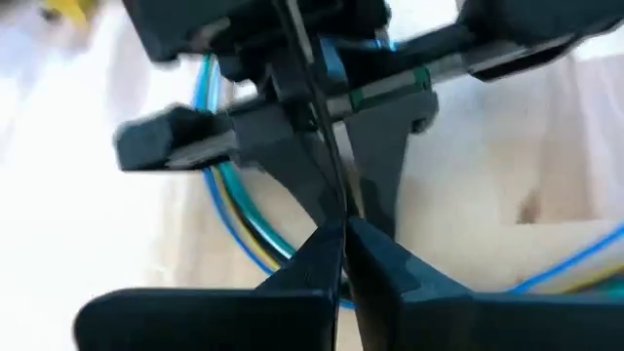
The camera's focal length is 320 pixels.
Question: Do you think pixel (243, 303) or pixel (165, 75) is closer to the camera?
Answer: Pixel (243, 303) is nearer.

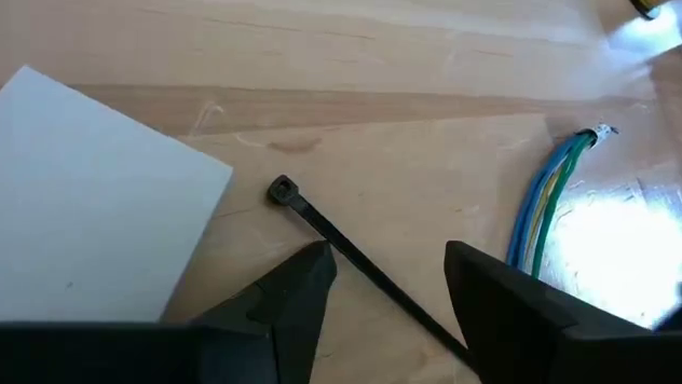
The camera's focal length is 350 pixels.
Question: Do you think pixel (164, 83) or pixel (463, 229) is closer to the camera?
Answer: Pixel (164, 83) is nearer.

